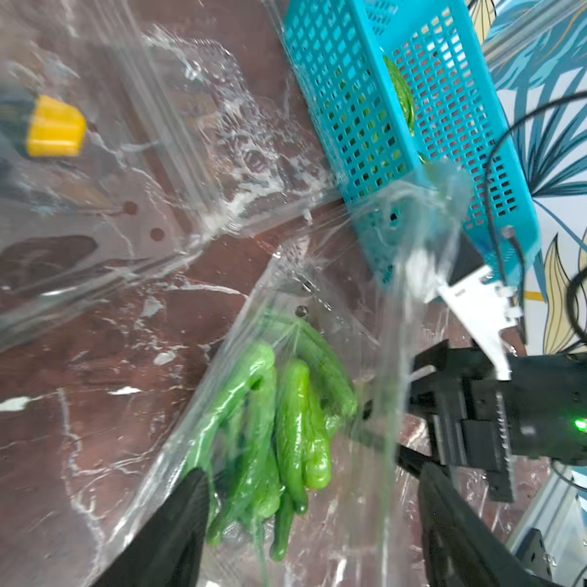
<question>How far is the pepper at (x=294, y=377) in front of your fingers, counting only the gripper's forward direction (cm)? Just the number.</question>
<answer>11.4</answer>
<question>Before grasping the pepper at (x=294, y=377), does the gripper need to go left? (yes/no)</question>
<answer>Yes</answer>
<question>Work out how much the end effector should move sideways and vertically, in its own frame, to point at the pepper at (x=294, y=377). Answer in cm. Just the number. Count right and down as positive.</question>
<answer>[-1.1, 6.3]</answer>
